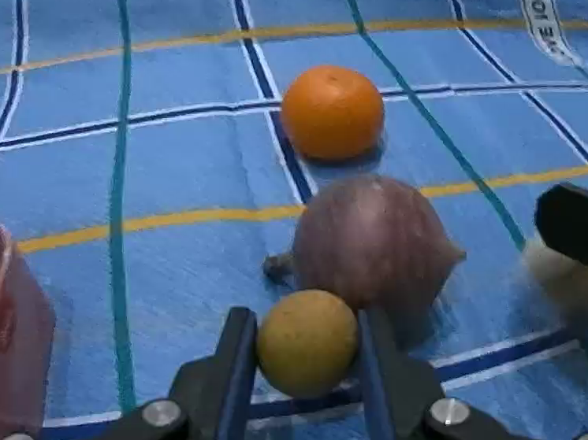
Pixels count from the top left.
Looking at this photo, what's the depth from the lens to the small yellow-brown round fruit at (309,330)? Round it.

0.11 metres

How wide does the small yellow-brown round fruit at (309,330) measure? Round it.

0.02 metres

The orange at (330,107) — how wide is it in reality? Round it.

0.05 metres

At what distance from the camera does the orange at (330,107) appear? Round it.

0.20 metres

